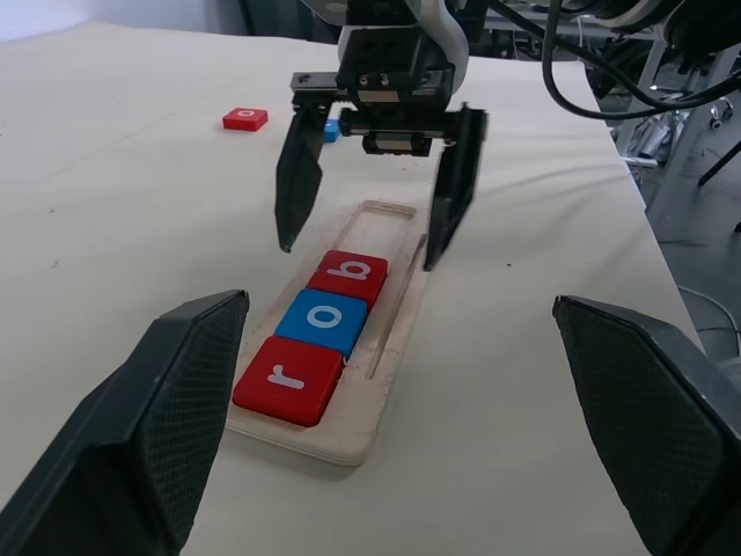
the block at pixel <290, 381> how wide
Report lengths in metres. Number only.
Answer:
0.034
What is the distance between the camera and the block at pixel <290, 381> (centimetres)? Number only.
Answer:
17.4
